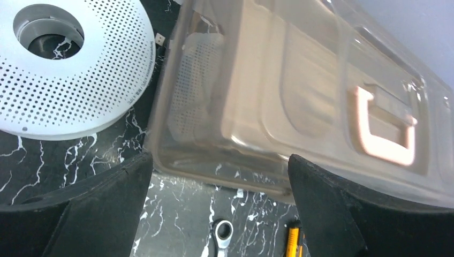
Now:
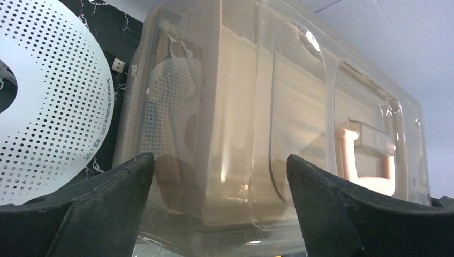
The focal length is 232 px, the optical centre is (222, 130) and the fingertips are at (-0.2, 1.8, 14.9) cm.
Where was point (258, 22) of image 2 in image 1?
out of view
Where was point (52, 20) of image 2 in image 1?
out of view
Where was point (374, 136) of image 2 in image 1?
[391, 101]
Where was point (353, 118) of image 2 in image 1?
[369, 82]
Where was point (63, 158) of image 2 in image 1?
[111, 99]
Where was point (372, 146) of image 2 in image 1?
[389, 110]
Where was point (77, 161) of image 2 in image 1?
[122, 104]
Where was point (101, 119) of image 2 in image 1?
[144, 73]
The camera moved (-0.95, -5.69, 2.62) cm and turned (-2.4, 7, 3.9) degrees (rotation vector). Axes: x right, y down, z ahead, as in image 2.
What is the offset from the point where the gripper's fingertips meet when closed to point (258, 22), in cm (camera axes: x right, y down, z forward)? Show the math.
In image 1: out of view, so can't triangulate
Depth ≈ 14.3 cm
Right of the camera = (x − centre x) × depth / focal length = (258 − 222) × 14.3 / 232 = 2.2 cm
Down from the camera = (y − centre y) × depth / focal length = (22 − 130) × 14.3 / 232 = -6.7 cm
From the fingertips = (right, down, depth) − fingertips = (2.2, -6.7, 14.3) − (-0.2, 1.8, 14.9) = (2.4, -8.5, -0.6) cm
If I closed now, would that point be between the fingertips? no
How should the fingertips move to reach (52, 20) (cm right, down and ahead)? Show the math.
In image 1: out of view, so can't triangulate
Depth ≈ 20.4 cm
Right of the camera ≈ -15.2 cm
Down from the camera ≈ -9.8 cm
From the fingertips = (right, down, depth) − fingertips = (-15.2, -9.8, 20.4) − (-0.2, 1.8, 14.9) = (-15.0, -11.6, 5.5) cm
If I closed now, would that point be between the fingertips? no
